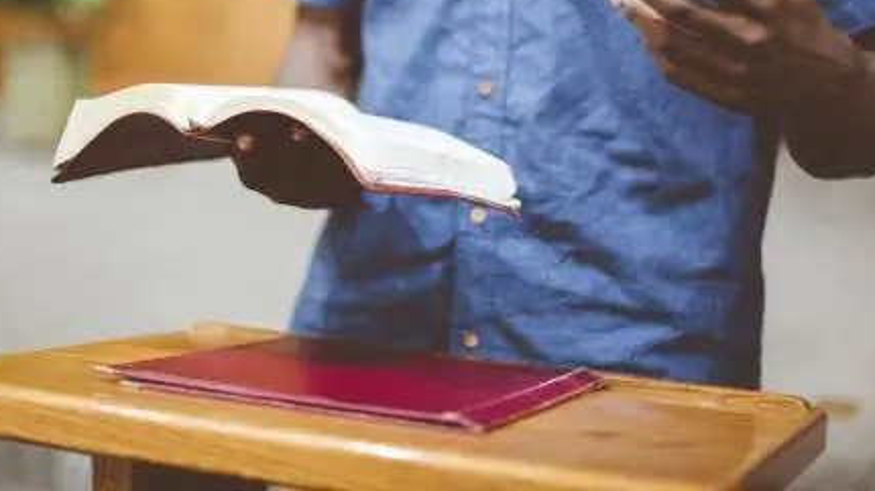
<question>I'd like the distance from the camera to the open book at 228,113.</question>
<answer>1.76 m</answer>
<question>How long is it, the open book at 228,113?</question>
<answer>0.30 m</answer>
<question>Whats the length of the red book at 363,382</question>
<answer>0.32 m</answer>
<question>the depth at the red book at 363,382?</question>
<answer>1.72 m</answer>
